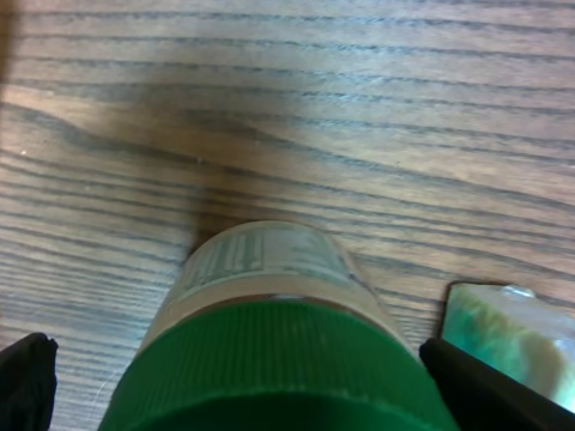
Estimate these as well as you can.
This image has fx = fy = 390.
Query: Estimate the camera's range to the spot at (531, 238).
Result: about 0.138 meters
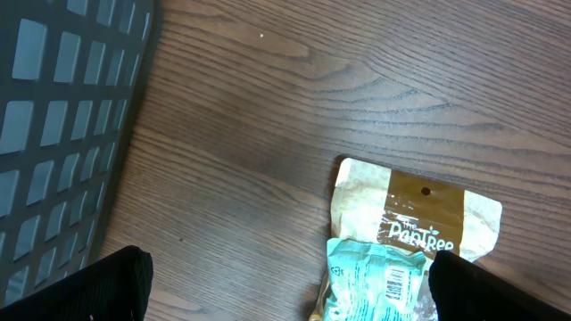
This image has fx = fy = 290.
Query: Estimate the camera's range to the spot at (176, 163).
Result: about 0.281 meters
